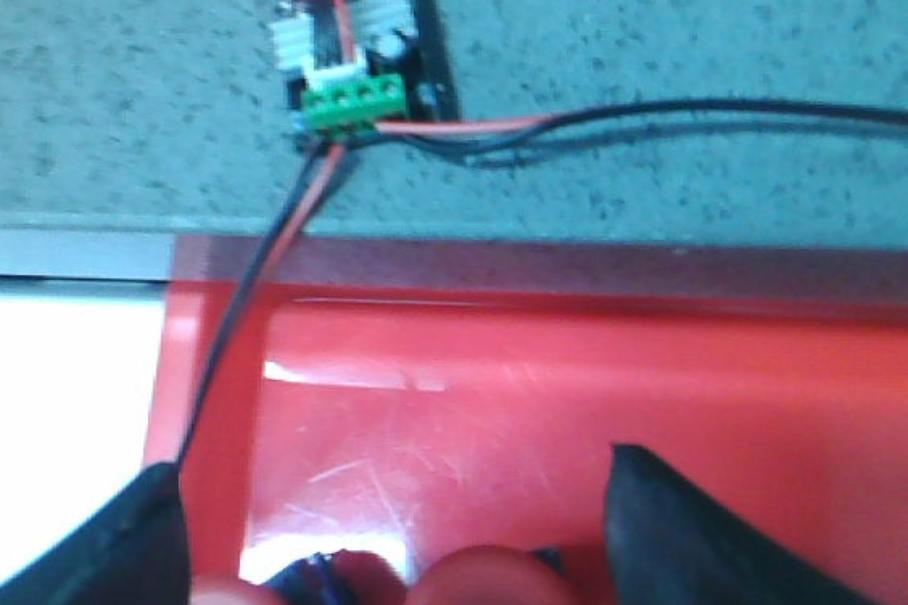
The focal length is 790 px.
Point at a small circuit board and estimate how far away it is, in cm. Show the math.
Position in the image: (395, 76)
Endpoints: (274, 43), (437, 14)
Size in the image = √((437 - 274)² + (43 - 14)²) = 166 px
True size ≈ 3.8 cm
Depth = focal length × true size / size in the image = 790 × 3.8 / 166 = 18.1 cm
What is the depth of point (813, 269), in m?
0.171
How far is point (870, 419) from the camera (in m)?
0.232
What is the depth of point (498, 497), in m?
0.242
